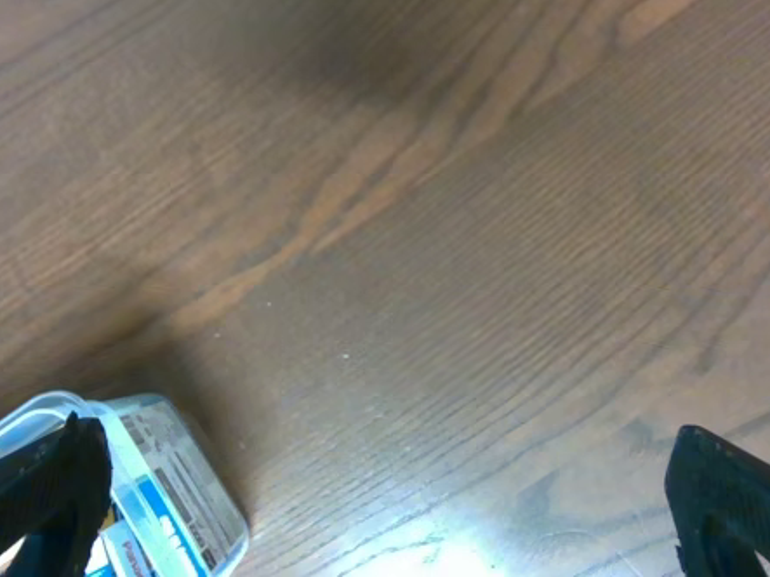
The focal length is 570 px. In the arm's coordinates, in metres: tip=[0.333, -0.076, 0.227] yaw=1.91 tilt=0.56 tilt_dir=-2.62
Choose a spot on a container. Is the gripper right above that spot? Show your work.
Container: pixel (174, 504)
Where the gripper would land: (435, 370)
Offset right in the picture ≈ -0.125 m
Offset up in the picture ≈ -0.062 m
Picture right, in the arm's axes = (cos(yaw), sin(yaw)) = (cos(1.91), sin(1.91)) = (-0.333, 0.943)
Picture up, in the arm's axes = (-sin(yaw), cos(yaw)) = (-0.943, -0.333)
Move = offset right × picture right + offset up × picture up = -0.125 × (-0.333, 0.943) + (-0.062) × (-0.943, -0.333) = (0.100, -0.097) m
New position = tip + move = (0.333, -0.076) + (0.100, -0.097) = (0.433, -0.173) m
Distance to move = √(0.100² + (-0.097)²) = 0.139 m
Lined up (within 0.02 m)? 0.139 ≥ 0.02, so no
